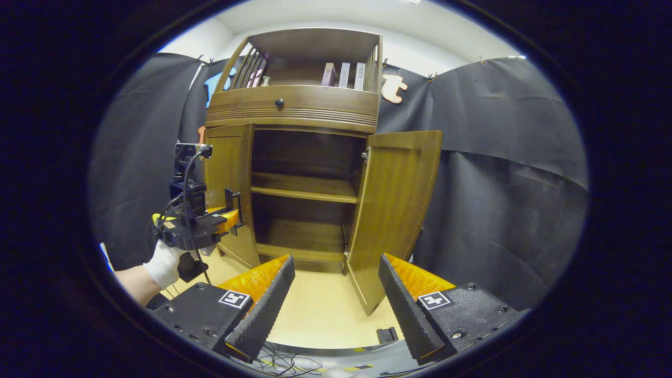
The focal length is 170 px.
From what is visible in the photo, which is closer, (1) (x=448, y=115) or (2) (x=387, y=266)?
(2) (x=387, y=266)

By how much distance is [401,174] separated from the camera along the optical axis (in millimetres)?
274

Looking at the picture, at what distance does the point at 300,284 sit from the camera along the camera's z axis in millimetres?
523

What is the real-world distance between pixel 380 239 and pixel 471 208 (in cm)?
61.3

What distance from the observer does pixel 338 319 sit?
379 millimetres

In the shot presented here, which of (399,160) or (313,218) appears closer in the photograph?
(399,160)

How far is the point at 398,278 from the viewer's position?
0.333ft

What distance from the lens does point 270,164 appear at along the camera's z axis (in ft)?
2.515

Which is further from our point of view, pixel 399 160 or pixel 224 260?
pixel 224 260

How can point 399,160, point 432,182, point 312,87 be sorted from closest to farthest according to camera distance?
1. point 432,182
2. point 399,160
3. point 312,87

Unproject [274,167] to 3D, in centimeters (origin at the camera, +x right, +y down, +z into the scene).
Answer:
(-30.7, -14.3, 77.3)

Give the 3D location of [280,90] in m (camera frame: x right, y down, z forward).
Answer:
(-0.164, -0.341, 0.381)

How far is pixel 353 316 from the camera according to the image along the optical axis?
0.396 meters

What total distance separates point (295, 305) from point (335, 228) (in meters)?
0.479

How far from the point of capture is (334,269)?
64.0 cm

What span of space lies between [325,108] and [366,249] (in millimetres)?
445

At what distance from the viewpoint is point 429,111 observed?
0.873 metres

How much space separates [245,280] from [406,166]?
0.272 meters

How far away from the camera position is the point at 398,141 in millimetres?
280

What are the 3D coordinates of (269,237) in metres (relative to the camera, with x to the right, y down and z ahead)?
(-0.296, 0.221, 0.665)

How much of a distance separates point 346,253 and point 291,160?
1.748 feet

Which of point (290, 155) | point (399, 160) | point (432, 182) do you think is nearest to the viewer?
point (432, 182)

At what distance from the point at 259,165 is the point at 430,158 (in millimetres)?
776
